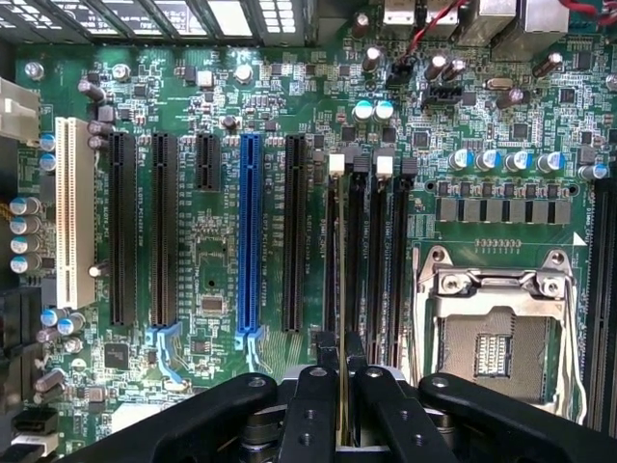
### I want to know how far the empty silver processor socket @ (496, 338) is from the camera. Roughly is fine.
~178 mm

### What's the camera depth reading for the ram @ (339, 271)? Roughly is fine.
~177 mm

### What distance is there between point (347, 288) and point (498, 332)? Roughly is fine.
~74 mm

### Work out how far point (87, 105) is from the camera's viewpoint. Roughly is fine.
~179 mm

### I need the actual distance from point (309, 100) to the ram @ (339, 271), not the on-screen one. Roughly is fine.
~81 mm

### depth from camera for point (347, 288)
Roughly is fine.
~178 mm

